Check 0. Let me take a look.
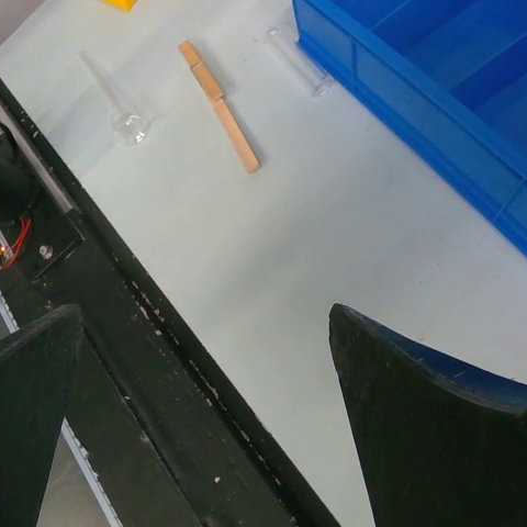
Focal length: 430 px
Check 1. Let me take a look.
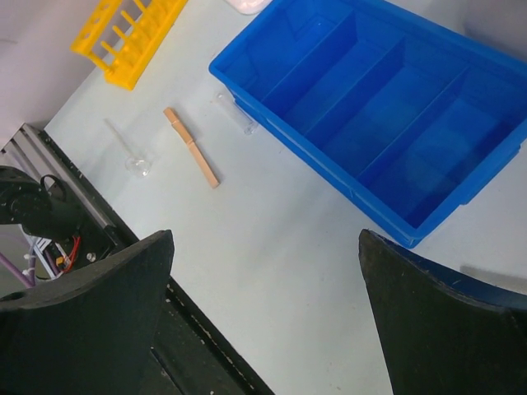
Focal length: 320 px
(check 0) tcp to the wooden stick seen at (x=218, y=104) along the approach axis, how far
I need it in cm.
31.5

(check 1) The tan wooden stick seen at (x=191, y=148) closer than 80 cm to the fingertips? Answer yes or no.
yes

